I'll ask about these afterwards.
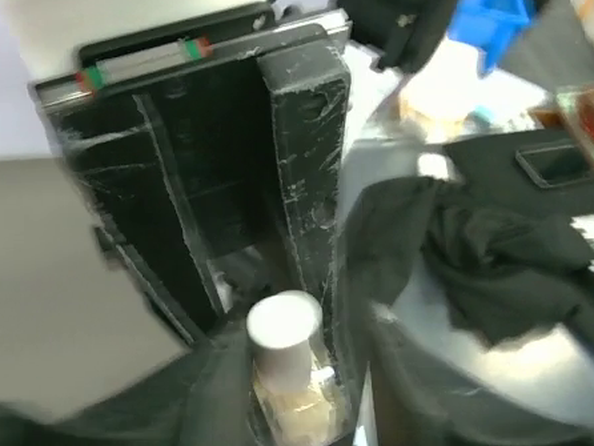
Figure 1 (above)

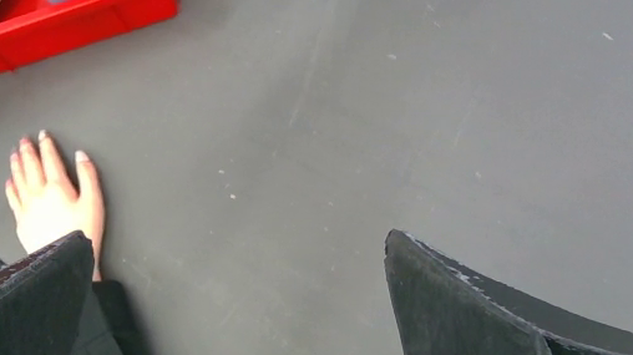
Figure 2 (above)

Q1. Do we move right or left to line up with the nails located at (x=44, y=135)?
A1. left

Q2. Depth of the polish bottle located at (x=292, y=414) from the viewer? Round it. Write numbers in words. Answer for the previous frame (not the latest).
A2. fifteen centimetres

